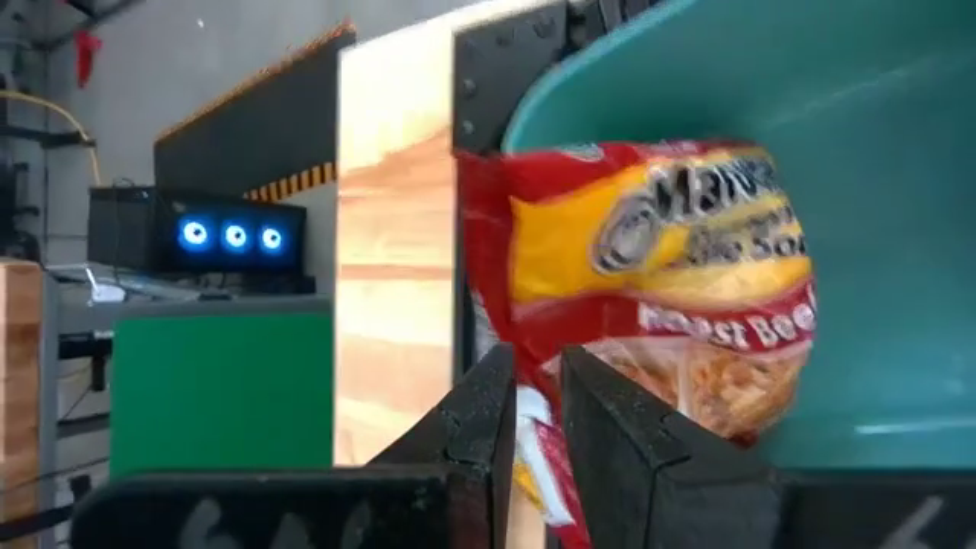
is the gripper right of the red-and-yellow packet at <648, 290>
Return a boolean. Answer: false
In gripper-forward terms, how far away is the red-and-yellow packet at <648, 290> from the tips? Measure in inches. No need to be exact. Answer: Roughly 1 in.
